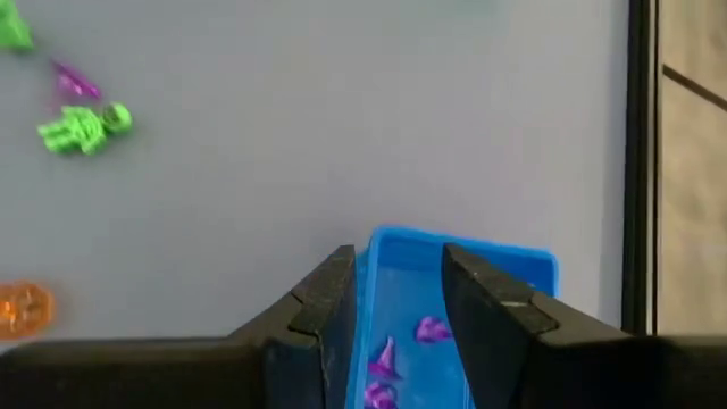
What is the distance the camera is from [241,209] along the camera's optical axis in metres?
0.192

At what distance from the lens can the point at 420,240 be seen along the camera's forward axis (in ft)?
0.557

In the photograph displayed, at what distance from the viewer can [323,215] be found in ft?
0.685

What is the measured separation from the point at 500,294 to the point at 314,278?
0.128 feet

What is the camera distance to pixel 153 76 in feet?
0.604

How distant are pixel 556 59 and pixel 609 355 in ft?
1.075

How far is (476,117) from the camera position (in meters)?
0.264

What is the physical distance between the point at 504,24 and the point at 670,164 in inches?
79.05

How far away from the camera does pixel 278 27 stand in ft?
0.703

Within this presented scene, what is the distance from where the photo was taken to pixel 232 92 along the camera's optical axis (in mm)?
199

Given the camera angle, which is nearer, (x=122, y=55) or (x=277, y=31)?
(x=122, y=55)

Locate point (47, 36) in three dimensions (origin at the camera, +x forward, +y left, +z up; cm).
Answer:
(16.9, 14.6, 7.7)

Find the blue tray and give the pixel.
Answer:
(500, 264)

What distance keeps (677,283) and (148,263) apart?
215.5cm

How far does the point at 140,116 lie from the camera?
0.587 feet

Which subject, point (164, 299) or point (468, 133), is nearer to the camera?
point (164, 299)

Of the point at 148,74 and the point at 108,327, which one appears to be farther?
the point at 148,74

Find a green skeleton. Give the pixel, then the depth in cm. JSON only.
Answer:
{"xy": [85, 127], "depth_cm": 16.1}

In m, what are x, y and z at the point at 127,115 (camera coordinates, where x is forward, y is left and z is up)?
(0.171, 0.110, 0.041)
